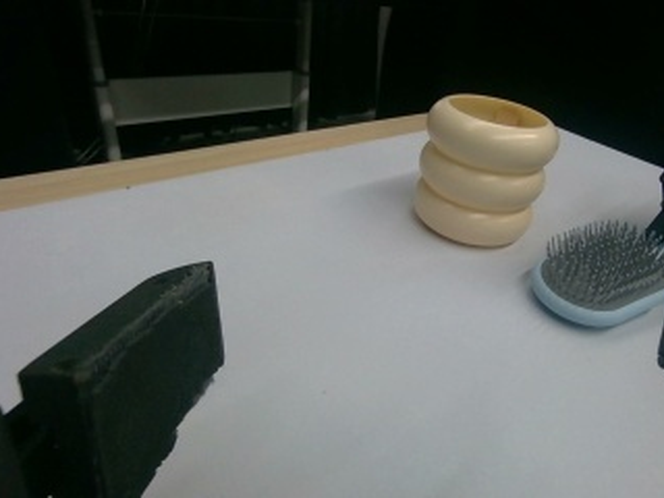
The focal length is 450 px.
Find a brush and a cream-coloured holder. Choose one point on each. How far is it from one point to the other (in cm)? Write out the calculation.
Brush: at (602, 274), depth ≈ 31.3 cm
Cream-coloured holder: at (490, 148), depth ≈ 31.5 cm
Offset across the image ≈ 11.8 cm
Depth offset = 31.5 - 31.3 = 0.2 cm
Distance = √(offset across the image² + depth offset²) = √(11.8² + 0.2²) = 11.8 cm
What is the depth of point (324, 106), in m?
2.402
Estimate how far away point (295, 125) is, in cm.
190.7
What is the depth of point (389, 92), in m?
1.708
